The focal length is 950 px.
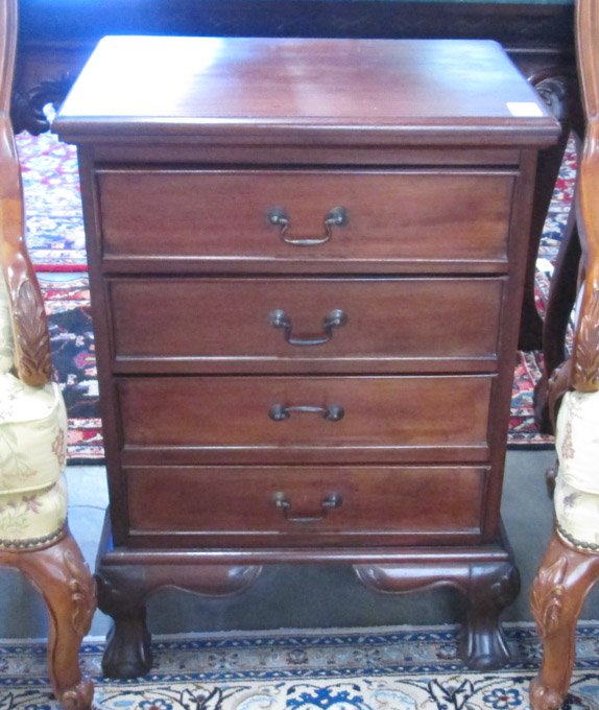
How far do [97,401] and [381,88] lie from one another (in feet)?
3.13

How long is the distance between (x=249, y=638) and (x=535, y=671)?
0.39m

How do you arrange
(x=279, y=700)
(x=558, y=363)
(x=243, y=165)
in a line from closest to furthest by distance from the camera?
(x=243, y=165), (x=279, y=700), (x=558, y=363)

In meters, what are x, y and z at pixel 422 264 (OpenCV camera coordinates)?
(0.14, -0.10, 1.06)

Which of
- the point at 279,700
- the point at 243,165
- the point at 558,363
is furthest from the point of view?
the point at 558,363

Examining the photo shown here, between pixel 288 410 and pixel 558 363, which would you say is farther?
pixel 558 363

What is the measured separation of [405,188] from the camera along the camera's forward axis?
1018 mm

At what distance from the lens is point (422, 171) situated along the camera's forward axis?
101 centimetres

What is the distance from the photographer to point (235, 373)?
3.66ft

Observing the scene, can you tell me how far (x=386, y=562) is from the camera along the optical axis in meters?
1.22

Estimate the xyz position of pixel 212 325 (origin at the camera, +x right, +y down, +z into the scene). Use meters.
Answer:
(-0.10, -0.03, 1.09)

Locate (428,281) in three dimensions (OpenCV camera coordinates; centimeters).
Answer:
(14, -8, 107)

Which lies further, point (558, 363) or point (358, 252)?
point (558, 363)

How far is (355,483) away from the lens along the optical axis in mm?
1187

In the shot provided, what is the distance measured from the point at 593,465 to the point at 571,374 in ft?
0.33

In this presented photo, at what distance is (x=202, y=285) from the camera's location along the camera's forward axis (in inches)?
41.9

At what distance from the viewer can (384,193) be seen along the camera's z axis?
1.02m

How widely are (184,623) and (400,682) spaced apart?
0.32 metres

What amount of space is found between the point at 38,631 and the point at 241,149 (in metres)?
0.75

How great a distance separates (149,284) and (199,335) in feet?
0.27

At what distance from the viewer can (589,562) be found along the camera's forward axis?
1.10 meters

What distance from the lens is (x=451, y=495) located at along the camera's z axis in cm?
120

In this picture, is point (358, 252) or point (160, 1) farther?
point (160, 1)
